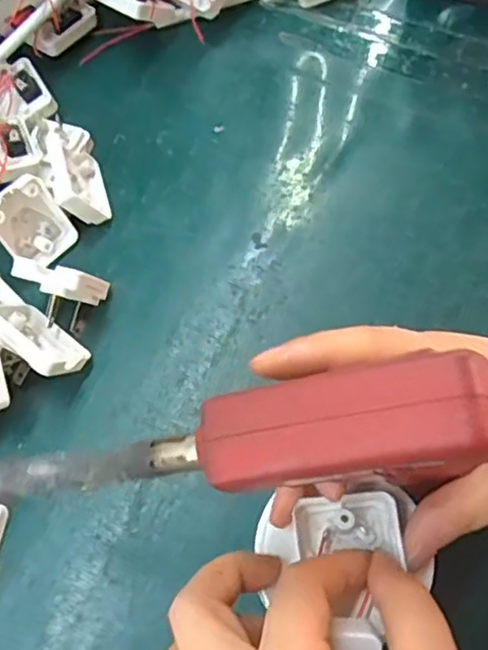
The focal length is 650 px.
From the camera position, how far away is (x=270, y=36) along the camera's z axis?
1.492 ft

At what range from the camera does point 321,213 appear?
391 mm

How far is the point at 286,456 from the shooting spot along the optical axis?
7.01 inches

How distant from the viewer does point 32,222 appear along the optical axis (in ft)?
1.214

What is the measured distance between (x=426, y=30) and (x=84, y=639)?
433 millimetres

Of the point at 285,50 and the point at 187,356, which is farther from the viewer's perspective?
the point at 285,50

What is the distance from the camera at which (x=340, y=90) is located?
0.429 meters

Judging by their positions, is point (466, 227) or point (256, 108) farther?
point (256, 108)

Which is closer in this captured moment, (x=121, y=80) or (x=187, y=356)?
(x=187, y=356)

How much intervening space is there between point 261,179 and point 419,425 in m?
0.265

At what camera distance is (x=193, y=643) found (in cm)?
19.8

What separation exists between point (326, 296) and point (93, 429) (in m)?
0.147

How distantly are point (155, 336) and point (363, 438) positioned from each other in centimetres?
20.7

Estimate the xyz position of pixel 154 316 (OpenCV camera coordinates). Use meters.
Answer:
(-0.050, -0.005, 0.365)

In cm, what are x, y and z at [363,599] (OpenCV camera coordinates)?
(4.1, 9.5, 22.2)

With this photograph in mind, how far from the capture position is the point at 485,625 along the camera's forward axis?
1.497 ft

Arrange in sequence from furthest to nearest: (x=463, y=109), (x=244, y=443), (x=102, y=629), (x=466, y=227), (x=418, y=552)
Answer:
(x=463, y=109) → (x=466, y=227) → (x=102, y=629) → (x=418, y=552) → (x=244, y=443)

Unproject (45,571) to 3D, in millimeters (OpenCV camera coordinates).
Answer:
(-95, 118, 307)

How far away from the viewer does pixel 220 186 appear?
0.399 metres

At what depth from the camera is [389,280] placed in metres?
0.369

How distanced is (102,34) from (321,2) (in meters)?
0.157

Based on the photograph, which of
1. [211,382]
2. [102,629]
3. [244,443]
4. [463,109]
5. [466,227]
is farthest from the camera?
[463,109]
